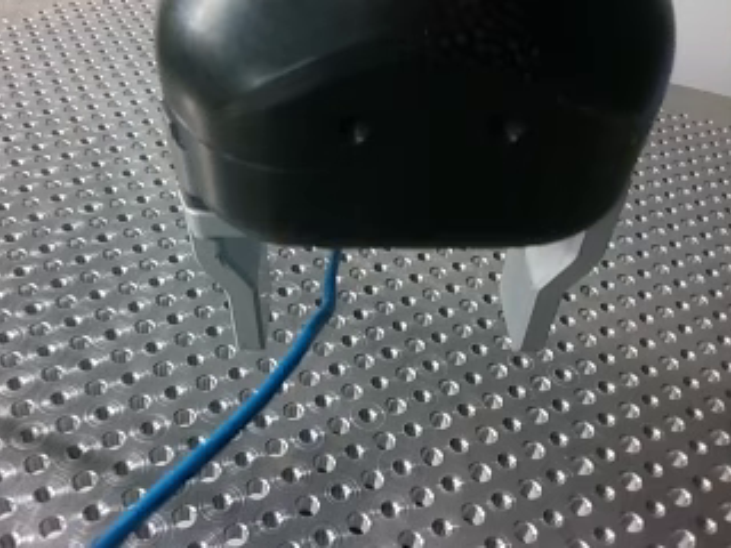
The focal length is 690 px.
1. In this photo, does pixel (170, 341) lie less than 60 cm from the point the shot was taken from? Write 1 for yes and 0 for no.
1
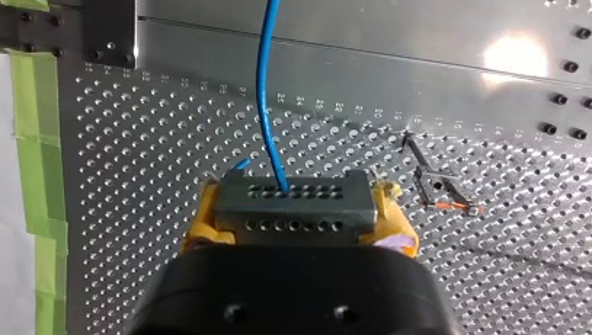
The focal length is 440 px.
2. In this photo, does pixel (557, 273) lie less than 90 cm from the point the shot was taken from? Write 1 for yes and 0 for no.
1
